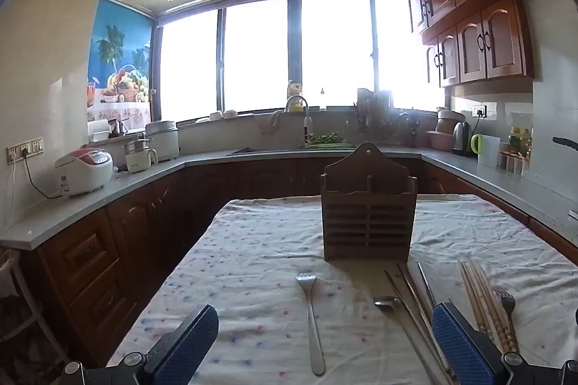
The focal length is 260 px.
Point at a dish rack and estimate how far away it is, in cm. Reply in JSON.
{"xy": [369, 194], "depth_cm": 37.4}
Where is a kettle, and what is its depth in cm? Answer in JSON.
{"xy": [460, 133], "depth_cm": 137.2}
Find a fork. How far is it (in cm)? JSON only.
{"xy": [306, 279], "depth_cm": 35.1}
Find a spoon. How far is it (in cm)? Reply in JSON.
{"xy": [388, 303], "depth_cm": 31.1}
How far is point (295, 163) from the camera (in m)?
1.407
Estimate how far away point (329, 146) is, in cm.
147.6
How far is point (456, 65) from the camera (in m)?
1.210
